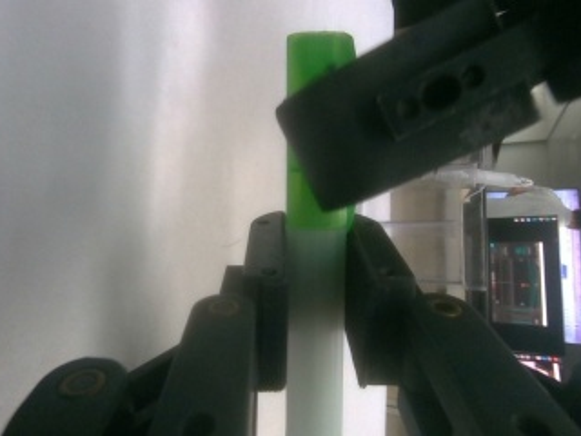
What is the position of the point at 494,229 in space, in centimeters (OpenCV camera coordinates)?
(96.4, 5.6, 189.2)

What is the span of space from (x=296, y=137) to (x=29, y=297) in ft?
0.233

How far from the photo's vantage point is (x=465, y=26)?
64 millimetres

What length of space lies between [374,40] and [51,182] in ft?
1.331

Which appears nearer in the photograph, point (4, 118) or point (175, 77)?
point (4, 118)

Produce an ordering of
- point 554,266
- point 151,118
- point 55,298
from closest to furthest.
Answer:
point 55,298
point 151,118
point 554,266

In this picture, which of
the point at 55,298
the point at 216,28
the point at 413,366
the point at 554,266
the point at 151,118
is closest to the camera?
the point at 413,366

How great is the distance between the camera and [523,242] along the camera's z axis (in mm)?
1837

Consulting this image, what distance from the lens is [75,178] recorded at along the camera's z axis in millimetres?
97

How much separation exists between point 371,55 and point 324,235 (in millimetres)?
36

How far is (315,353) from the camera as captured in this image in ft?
0.279

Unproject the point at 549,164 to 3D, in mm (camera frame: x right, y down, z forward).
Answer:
(2068, -429, 3211)

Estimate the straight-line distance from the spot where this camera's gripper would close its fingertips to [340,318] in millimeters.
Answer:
31

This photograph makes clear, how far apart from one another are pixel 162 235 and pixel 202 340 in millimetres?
73

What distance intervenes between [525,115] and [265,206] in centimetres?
13.7

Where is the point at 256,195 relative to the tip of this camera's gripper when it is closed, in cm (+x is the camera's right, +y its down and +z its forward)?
(-2.1, -1.7, 7.2)

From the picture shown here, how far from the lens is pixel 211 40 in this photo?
15.2 centimetres

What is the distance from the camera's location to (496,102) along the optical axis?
0.065m

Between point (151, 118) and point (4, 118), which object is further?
point (151, 118)

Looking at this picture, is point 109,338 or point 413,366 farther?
point 109,338

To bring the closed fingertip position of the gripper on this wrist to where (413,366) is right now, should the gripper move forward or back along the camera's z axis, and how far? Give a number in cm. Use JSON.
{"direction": "back", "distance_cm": 4.4}

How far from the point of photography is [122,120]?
111 mm

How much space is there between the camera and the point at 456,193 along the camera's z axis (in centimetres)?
27.8

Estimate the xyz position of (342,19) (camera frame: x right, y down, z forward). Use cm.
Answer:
(4.1, -15.9, 31.6)

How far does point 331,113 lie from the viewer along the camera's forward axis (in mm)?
62

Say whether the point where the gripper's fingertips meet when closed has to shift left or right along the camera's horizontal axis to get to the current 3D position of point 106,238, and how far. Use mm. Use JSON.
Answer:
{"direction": "left", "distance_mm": 55}

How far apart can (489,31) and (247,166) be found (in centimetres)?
12.4
